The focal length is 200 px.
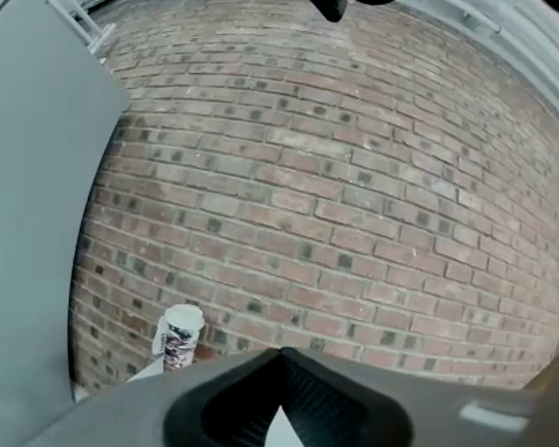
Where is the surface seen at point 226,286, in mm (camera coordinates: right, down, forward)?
(-142, 166, 507)

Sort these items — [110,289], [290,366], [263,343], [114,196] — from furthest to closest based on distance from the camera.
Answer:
[114,196]
[110,289]
[263,343]
[290,366]

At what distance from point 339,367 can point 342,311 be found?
1.518 feet

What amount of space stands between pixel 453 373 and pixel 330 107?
36.72 inches

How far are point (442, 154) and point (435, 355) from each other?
0.63 metres

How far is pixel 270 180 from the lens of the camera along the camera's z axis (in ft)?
1.79

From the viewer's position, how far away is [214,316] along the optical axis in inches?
19.51

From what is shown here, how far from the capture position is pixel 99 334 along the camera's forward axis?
49.7cm

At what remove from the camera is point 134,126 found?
1.987 ft

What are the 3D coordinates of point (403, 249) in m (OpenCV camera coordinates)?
(0.338, 0.064, 0.502)

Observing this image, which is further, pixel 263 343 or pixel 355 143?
pixel 355 143

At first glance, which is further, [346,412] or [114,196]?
[114,196]

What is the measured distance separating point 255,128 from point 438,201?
1.894 ft

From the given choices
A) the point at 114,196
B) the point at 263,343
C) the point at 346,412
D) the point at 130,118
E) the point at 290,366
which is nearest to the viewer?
the point at 346,412

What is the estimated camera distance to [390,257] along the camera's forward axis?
1.640 feet

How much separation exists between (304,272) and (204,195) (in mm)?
343

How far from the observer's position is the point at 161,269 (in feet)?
1.72

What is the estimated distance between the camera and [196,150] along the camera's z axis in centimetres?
57.3

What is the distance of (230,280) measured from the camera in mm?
510

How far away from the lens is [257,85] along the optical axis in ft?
1.97

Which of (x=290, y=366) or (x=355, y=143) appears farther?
(x=355, y=143)

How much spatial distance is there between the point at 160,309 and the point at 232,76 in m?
0.78

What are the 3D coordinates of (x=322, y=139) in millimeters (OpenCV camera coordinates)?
(119, -240, 559)
